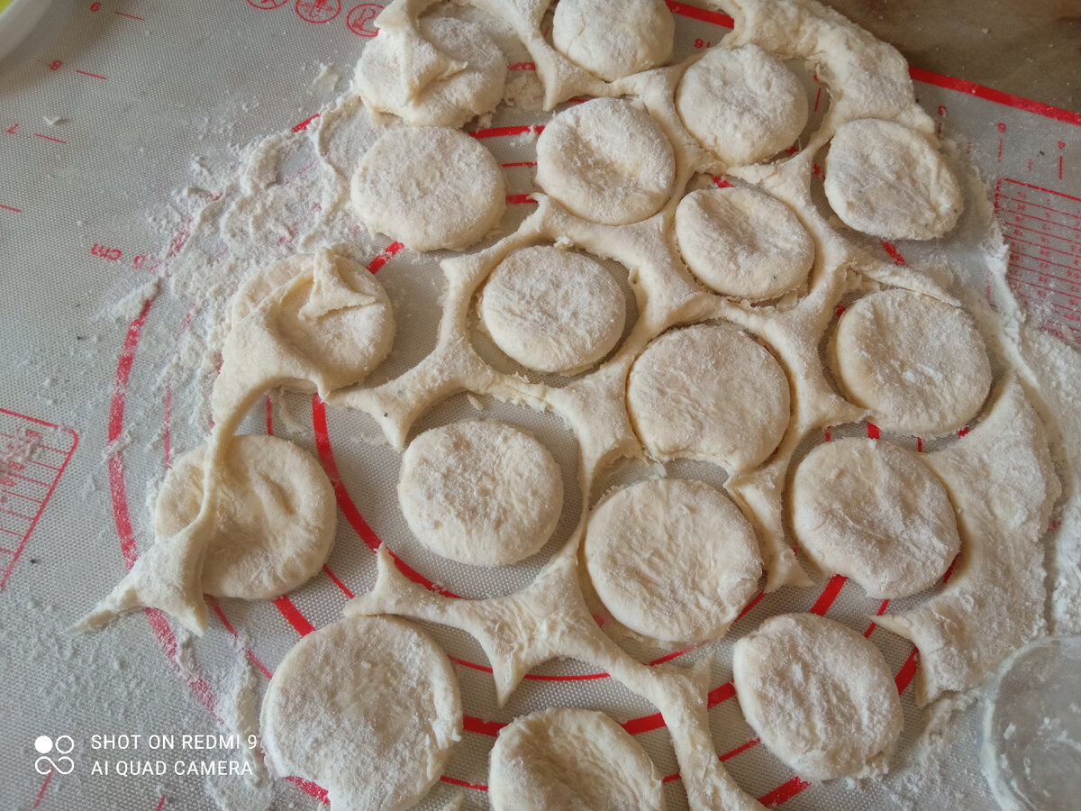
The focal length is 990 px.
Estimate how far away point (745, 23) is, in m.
0.466
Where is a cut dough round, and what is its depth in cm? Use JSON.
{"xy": [254, 517], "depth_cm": 36.7}
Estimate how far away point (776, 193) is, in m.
0.440
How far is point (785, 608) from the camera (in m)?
0.383
